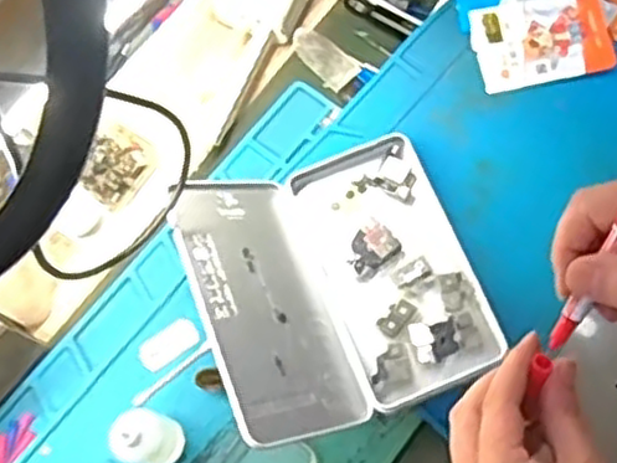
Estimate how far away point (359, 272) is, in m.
0.55
